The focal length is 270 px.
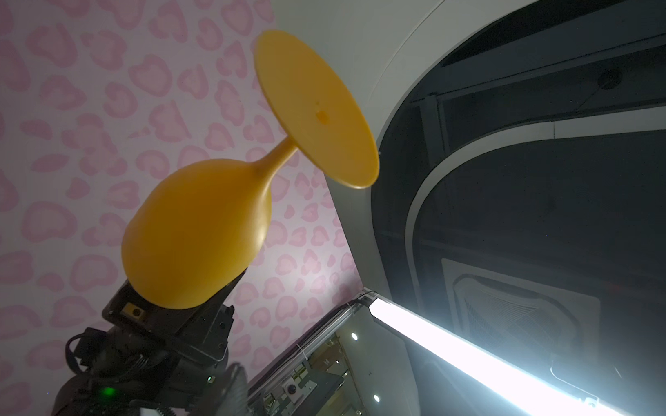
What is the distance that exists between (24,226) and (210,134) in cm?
35.3

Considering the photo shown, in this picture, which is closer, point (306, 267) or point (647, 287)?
point (306, 267)

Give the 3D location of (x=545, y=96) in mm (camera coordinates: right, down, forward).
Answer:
(1387, -677, 1836)

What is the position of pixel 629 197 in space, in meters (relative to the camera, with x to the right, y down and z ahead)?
(1.633, -0.049, 1.528)

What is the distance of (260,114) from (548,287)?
1.901 metres

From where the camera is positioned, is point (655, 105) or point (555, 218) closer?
point (655, 105)

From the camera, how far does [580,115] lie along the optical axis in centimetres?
119.8

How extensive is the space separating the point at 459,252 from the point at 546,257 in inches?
21.42

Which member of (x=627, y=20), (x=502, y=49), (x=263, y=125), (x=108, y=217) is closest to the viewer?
(x=108, y=217)

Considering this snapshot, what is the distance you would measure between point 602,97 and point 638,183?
1.838ft

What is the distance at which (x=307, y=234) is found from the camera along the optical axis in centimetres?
80.3

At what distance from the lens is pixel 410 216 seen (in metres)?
2.214

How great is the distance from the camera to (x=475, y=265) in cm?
201.2

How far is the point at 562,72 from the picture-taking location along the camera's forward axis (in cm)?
172.9

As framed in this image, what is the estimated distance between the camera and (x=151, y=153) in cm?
56.5

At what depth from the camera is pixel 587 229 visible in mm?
1715

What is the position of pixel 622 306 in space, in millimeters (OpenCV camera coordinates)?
(1534, 492, 1444)

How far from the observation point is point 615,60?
161.7 centimetres

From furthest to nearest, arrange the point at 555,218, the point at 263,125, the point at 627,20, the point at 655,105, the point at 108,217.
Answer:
the point at 555,218 > the point at 627,20 > the point at 655,105 > the point at 263,125 > the point at 108,217

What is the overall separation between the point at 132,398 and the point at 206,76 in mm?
572

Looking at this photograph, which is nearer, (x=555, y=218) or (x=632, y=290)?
(x=632, y=290)

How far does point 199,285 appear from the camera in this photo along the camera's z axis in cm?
20.9

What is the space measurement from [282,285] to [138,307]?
0.556 metres
